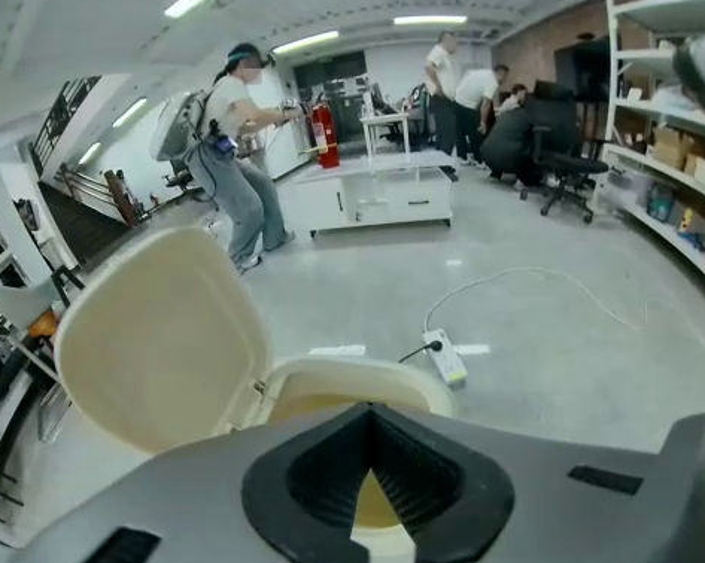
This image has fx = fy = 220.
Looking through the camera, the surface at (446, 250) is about 1.2 m away.
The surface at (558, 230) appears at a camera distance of 1.2 m.
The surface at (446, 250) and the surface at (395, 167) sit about 0.6 m from each other.
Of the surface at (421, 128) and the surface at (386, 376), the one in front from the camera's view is the surface at (386, 376).
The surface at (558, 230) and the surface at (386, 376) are 1.8 m apart.
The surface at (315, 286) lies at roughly 1.2 m from the camera.
